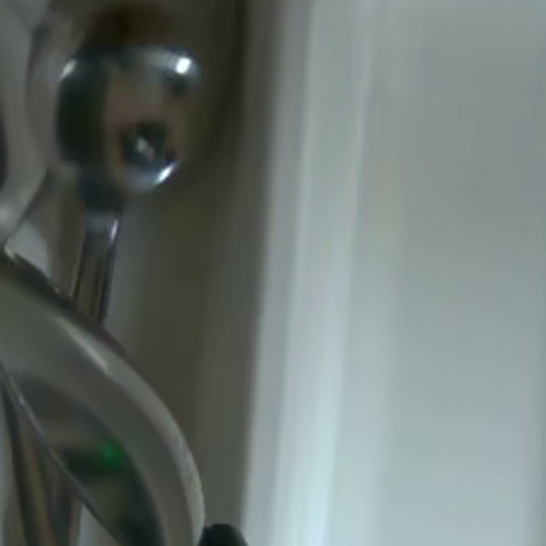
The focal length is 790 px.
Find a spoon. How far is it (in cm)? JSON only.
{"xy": [134, 64], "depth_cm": 16.1}
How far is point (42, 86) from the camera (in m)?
0.162
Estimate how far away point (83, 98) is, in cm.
16.2
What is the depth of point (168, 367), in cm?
17.2
